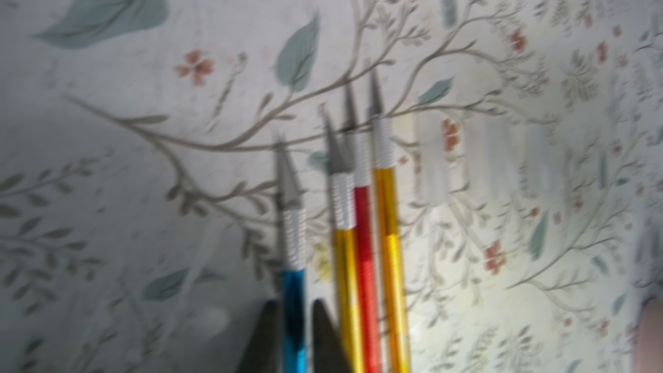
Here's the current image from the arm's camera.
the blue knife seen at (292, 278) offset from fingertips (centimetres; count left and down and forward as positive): [0.0, -1.1, 0.5]
